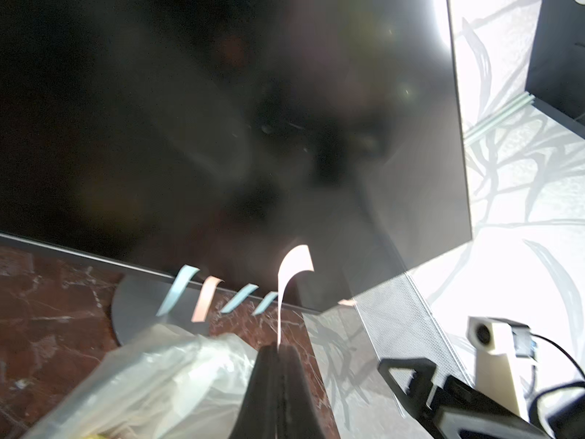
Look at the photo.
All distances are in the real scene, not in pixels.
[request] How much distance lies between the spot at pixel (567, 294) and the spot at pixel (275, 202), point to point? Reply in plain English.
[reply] The actual distance between the spot at pixel (567, 294) and the spot at pixel (275, 202) is close to 80.7 centimeters.
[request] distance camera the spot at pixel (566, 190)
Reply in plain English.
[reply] The spot at pixel (566, 190) has a depth from the camera of 70.2 centimeters.
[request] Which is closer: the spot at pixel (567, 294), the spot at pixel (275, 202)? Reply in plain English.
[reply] Of the two, the spot at pixel (567, 294) and the spot at pixel (275, 202), the one nearest the camera is the spot at pixel (275, 202).
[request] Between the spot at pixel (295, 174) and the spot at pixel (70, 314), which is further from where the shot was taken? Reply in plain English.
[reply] Given the spot at pixel (70, 314) and the spot at pixel (295, 174), the farther one from the lens is the spot at pixel (70, 314).
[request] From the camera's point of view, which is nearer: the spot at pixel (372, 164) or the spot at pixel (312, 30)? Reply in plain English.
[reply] Of the spot at pixel (372, 164) and the spot at pixel (312, 30), the one in front from the camera's view is the spot at pixel (312, 30).
